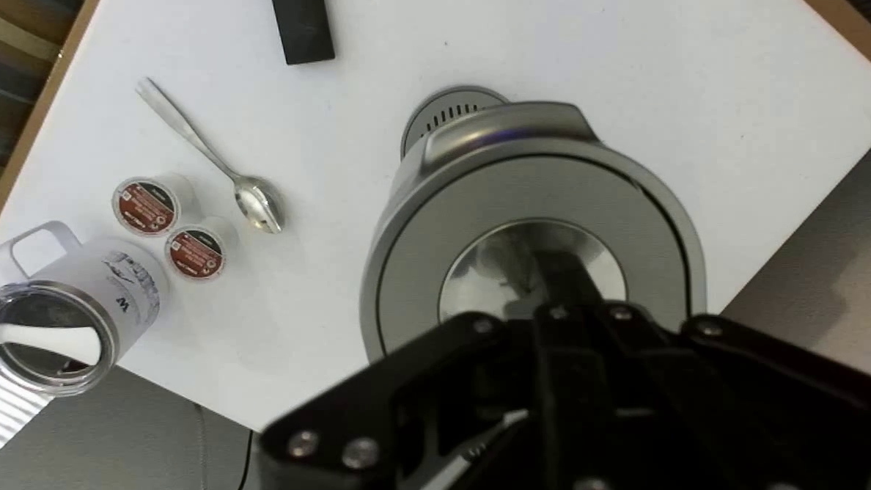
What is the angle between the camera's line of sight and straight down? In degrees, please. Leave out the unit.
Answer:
21
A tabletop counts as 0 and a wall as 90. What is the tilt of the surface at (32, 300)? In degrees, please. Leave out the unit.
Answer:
6
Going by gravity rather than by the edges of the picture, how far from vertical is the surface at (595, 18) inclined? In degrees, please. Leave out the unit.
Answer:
90
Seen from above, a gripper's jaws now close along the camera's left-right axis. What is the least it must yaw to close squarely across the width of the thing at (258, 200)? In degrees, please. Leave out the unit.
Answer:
37
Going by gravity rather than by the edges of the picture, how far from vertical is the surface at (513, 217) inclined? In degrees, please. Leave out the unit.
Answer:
89
